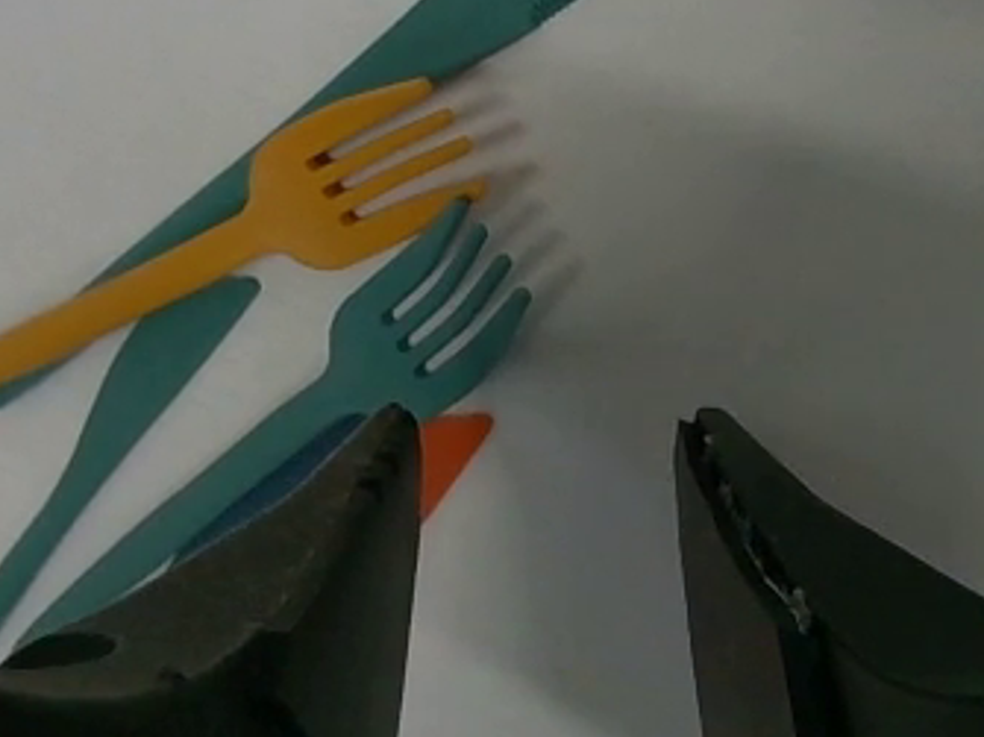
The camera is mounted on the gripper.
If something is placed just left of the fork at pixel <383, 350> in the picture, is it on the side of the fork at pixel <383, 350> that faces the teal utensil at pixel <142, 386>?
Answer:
Yes.
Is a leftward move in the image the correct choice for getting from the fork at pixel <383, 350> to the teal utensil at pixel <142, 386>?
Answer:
Yes.
